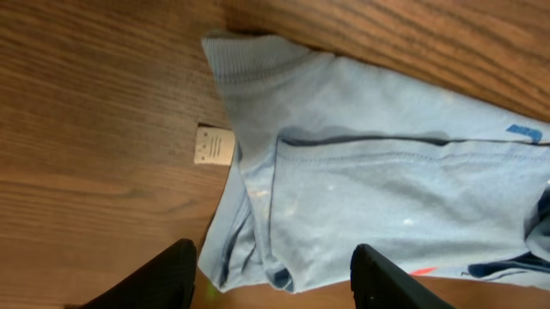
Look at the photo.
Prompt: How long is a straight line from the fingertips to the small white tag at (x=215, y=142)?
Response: 89 mm

